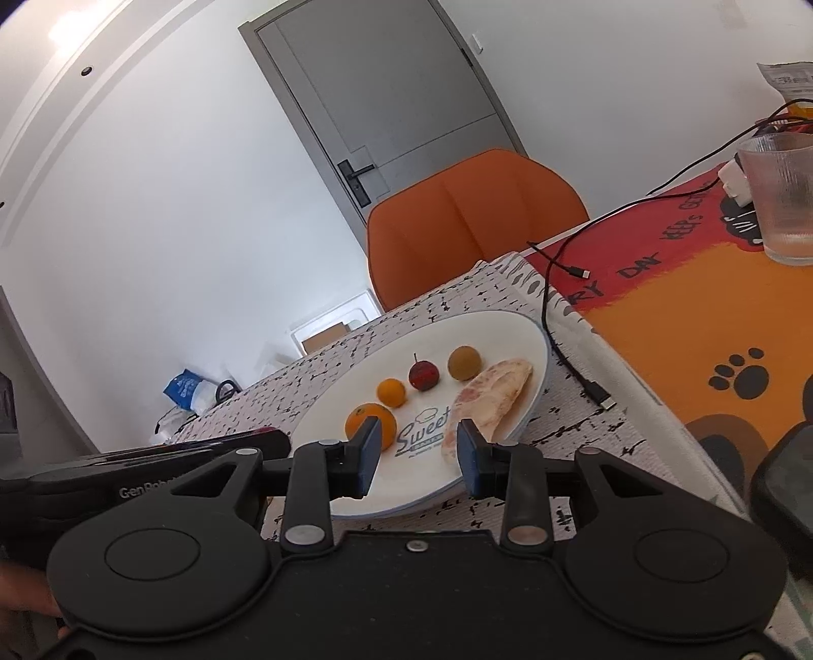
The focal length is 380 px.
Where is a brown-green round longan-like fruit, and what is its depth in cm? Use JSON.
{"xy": [464, 362], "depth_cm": 28.7}
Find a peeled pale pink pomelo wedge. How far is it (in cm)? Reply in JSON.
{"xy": [491, 396], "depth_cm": 22.9}
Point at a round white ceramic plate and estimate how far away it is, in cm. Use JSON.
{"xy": [529, 335], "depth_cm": 24.8}
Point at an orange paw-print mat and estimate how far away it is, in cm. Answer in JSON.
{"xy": [686, 356], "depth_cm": 20.1}
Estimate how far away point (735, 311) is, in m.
0.20
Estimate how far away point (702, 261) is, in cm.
27.2
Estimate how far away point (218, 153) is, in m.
1.50
